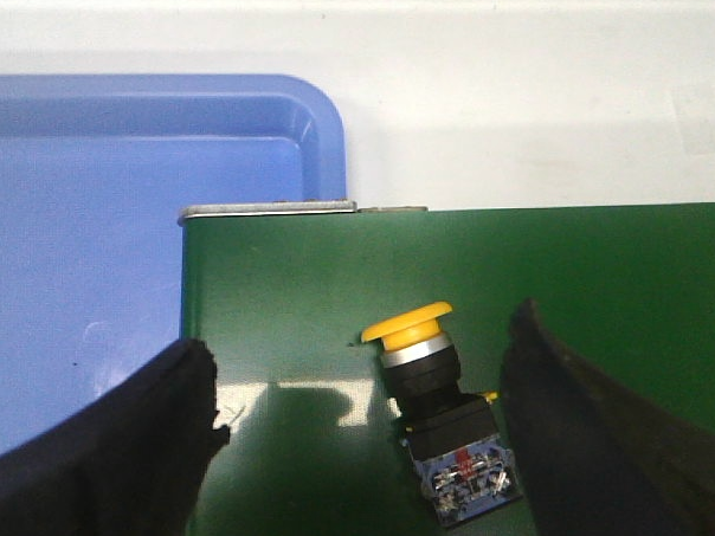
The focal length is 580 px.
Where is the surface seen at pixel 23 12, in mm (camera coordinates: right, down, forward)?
(-199, -152, 342)

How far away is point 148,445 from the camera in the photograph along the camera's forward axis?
3.47 inches

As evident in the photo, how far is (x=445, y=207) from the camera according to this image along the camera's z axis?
0.334 meters

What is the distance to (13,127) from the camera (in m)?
0.315

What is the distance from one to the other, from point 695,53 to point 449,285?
25.9cm

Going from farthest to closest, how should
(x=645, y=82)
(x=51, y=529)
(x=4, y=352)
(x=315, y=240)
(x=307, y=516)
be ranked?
1. (x=645, y=82)
2. (x=4, y=352)
3. (x=315, y=240)
4. (x=307, y=516)
5. (x=51, y=529)

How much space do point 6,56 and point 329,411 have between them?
11.04 inches

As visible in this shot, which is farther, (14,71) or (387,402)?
(14,71)

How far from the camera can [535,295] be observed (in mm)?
257

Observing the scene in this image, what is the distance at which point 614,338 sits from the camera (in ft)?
0.837

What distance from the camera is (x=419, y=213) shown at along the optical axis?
0.858ft

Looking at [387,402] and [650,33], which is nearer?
[387,402]

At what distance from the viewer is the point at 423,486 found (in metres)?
0.213

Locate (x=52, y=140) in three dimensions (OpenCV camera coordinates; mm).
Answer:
(-170, -71, 324)

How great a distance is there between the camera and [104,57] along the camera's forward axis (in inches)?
13.33

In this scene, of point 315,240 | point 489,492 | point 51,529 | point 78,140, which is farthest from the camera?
point 78,140

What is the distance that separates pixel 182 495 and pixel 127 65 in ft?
1.000

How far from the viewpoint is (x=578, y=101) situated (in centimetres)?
35.7

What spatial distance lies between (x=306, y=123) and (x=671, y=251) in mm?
192

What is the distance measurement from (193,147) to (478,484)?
0.766 feet

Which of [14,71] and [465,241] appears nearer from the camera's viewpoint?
[465,241]

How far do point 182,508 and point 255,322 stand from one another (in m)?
0.148

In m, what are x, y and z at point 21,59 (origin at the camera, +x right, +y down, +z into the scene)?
(-0.195, -0.121, 0.335)
